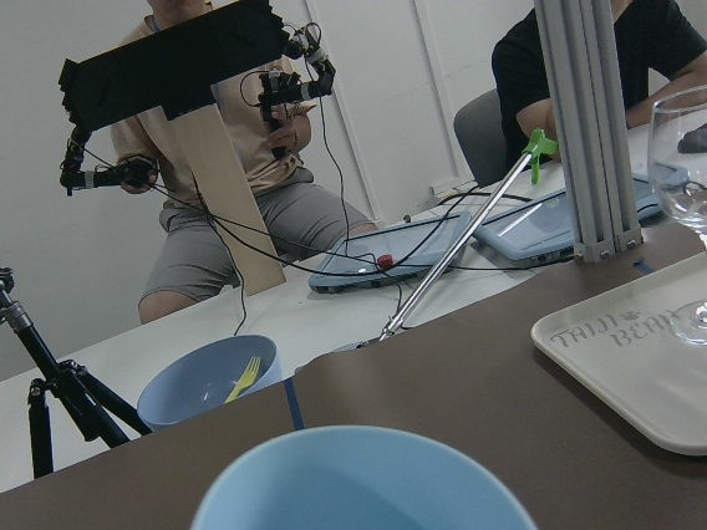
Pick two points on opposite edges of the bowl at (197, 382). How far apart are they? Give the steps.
Real size ≈ 19.5 cm
Edge pixels: (137, 406), (277, 349)
Apparent size = √((277 - 137)² + (406 - 349)²) = 151 px
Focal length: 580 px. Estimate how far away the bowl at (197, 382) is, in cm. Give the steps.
Depth = focal length × real size / apparent size = 580 × 19.5 / 151 = 74.9 cm
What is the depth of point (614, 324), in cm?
54.0
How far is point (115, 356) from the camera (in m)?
1.208
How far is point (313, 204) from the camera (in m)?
1.503
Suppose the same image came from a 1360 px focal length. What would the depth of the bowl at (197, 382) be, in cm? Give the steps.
Depth = focal length × real size / apparent size = 1360 × 19.5 / 151 = 175.6 cm
